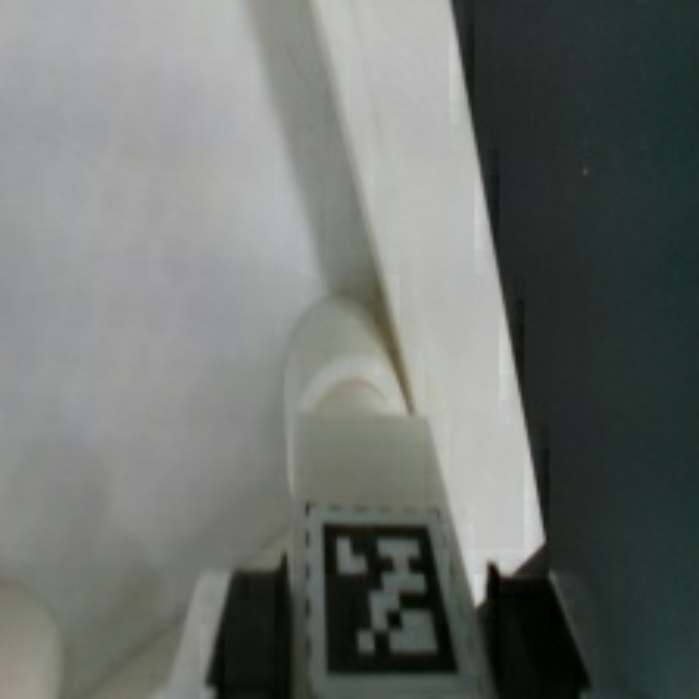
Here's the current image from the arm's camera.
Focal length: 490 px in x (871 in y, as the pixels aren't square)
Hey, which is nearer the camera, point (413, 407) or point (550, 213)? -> Should be point (413, 407).
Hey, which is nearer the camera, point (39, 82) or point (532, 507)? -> Should be point (39, 82).
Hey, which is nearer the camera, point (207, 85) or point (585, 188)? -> Should be point (207, 85).
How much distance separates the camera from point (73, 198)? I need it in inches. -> It's about 5.1 inches away.
